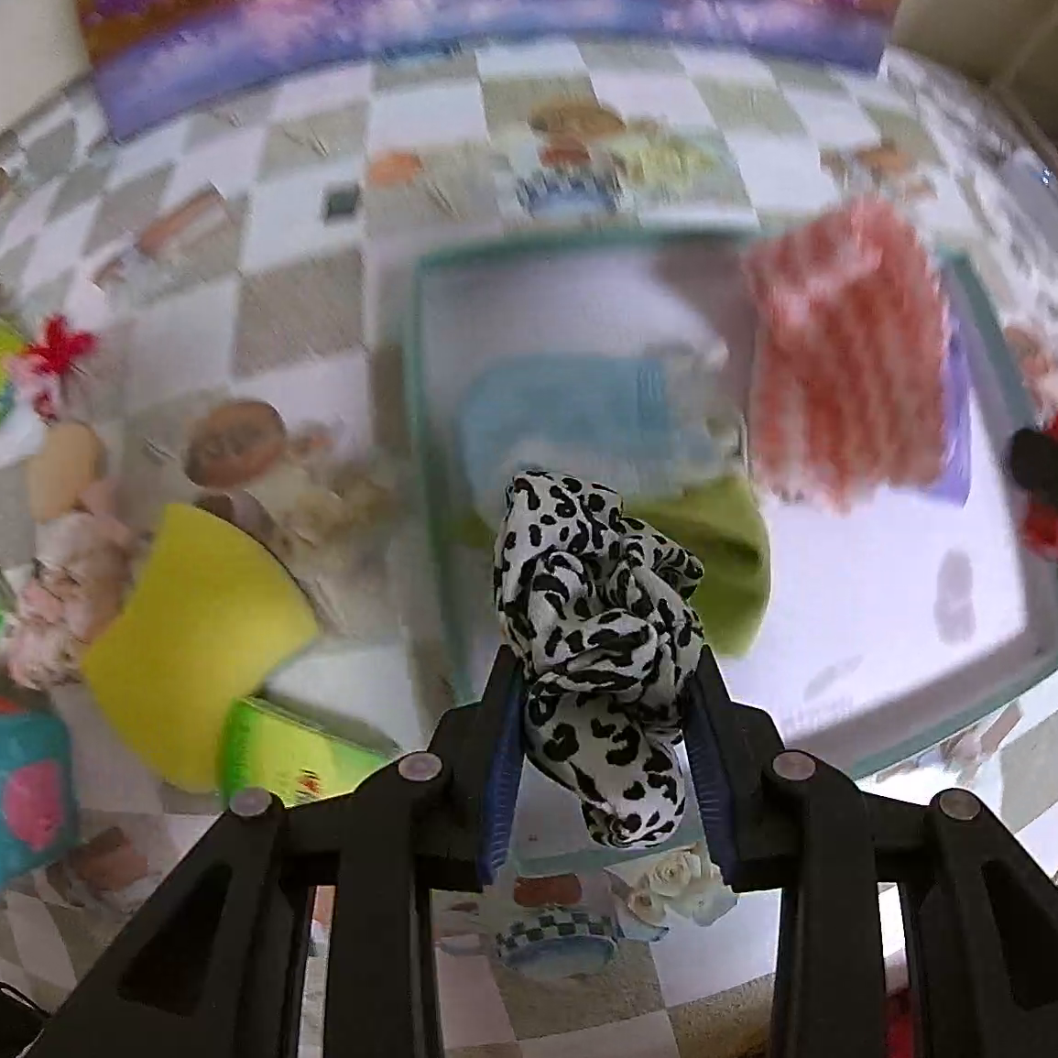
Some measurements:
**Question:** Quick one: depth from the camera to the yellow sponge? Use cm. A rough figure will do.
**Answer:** about 16 centimeters

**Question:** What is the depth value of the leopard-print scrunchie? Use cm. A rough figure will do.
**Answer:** about 12 centimeters

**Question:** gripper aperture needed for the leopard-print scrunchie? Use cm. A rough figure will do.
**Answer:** about 3 centimeters

